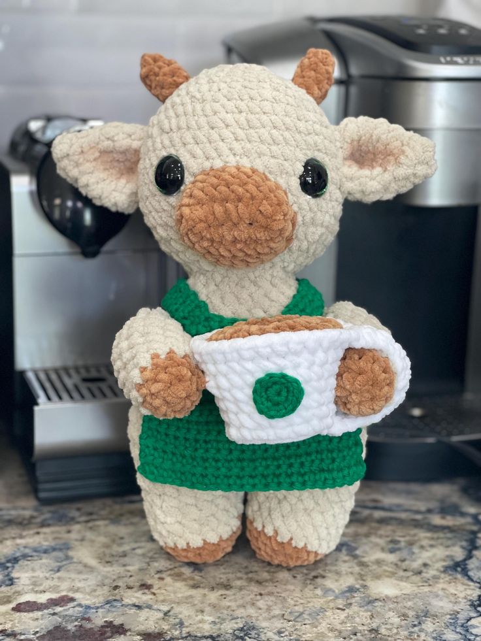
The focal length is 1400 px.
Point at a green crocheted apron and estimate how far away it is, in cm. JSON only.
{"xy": [230, 459], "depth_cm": 86.9}
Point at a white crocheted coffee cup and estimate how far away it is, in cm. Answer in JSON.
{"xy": [291, 380], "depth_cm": 80.4}
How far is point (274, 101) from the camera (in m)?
0.84
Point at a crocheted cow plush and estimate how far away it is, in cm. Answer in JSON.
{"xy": [240, 264], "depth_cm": 84.1}
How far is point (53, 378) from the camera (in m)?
1.01
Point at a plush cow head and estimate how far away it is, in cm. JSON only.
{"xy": [243, 164], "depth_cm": 83.1}
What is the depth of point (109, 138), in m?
0.89
